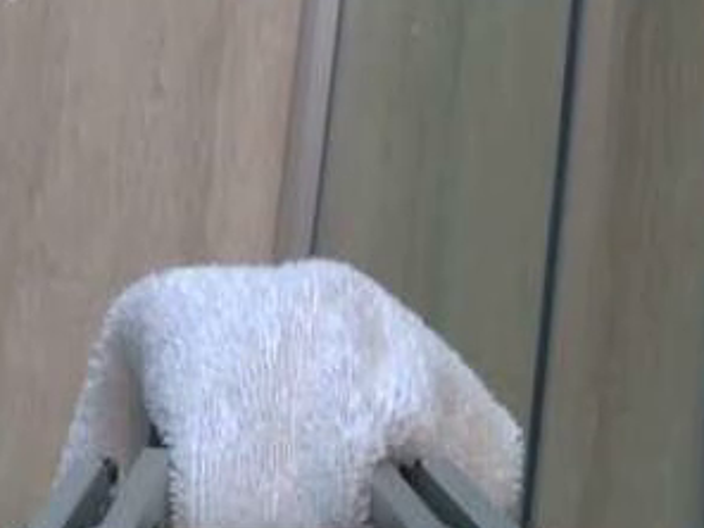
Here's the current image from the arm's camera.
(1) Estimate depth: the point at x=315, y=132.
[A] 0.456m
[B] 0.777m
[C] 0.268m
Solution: B
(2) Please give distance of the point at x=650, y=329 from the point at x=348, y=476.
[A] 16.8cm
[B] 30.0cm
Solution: B
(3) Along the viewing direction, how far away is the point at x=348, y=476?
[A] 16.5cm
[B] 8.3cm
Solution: A
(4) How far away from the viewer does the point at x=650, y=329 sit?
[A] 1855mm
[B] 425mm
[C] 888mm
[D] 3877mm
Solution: B
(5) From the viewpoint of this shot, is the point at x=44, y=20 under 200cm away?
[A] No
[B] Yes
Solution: B
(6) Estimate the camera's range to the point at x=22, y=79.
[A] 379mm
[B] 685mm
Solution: B
